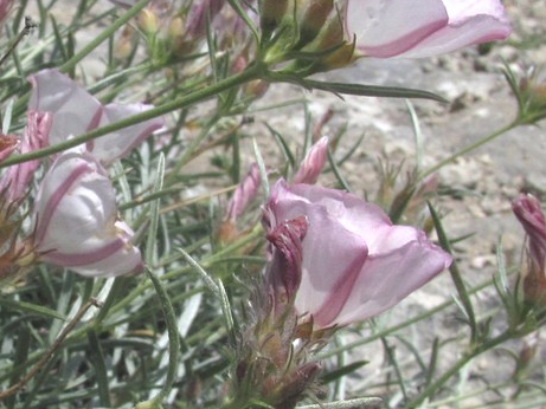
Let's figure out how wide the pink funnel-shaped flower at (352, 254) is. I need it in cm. Approx. 2.3 cm
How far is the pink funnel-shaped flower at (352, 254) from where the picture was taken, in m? Approx. 0.204 m
